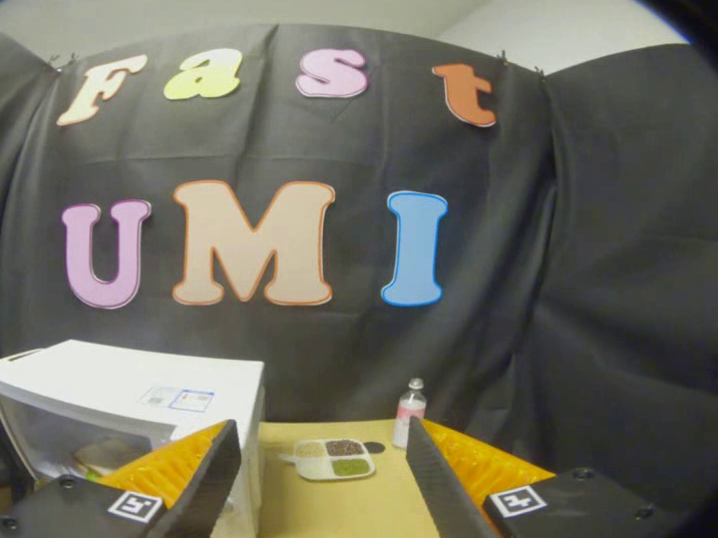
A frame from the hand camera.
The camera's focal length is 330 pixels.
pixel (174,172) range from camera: 66 cm
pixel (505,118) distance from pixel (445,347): 81 cm
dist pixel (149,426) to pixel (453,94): 110 cm
